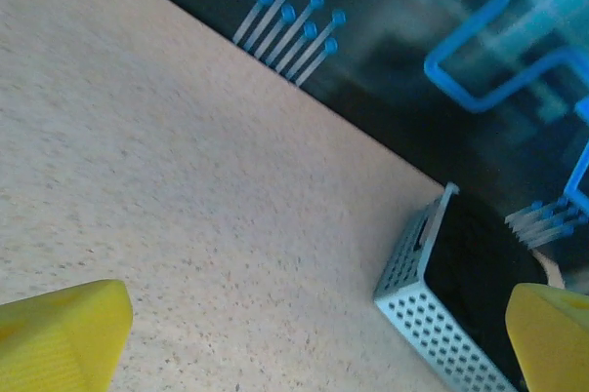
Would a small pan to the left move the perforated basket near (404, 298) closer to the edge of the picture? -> yes
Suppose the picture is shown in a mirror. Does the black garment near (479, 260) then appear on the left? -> yes
